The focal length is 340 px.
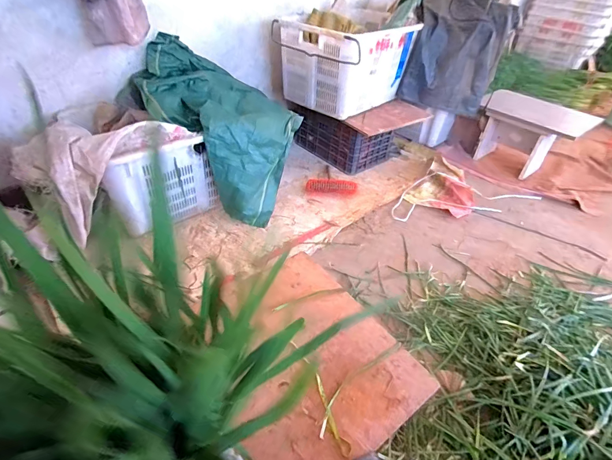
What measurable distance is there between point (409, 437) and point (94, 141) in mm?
1151

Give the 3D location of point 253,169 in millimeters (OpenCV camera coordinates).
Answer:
(-193, -223, 1256)

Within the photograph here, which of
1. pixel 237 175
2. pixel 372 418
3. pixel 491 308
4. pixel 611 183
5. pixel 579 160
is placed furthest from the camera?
pixel 579 160

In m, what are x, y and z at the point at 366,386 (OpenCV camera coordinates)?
(0.102, 0.262, 0.575)

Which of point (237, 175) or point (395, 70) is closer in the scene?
point (237, 175)

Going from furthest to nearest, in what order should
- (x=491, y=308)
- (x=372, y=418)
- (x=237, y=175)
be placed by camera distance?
(x=237, y=175), (x=491, y=308), (x=372, y=418)

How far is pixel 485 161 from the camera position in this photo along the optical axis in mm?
1751

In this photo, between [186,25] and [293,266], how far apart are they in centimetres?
113.6

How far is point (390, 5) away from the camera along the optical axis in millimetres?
1621

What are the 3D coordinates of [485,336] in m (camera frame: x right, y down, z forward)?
(0.512, 0.302, 0.978)

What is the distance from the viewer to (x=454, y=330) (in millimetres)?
1005

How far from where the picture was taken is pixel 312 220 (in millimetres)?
1374

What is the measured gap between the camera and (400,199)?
1.50 m

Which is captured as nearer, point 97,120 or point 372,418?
point 372,418

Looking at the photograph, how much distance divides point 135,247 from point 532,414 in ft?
4.09

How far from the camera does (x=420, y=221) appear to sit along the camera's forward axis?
139.4 cm

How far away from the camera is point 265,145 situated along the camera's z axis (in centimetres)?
125.6

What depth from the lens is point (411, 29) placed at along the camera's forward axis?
1463mm

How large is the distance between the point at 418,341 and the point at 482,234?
1.977 feet

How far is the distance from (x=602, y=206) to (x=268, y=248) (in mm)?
1422

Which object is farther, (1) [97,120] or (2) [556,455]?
(1) [97,120]

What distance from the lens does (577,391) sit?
30.95 inches

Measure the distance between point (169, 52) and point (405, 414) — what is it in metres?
1.42
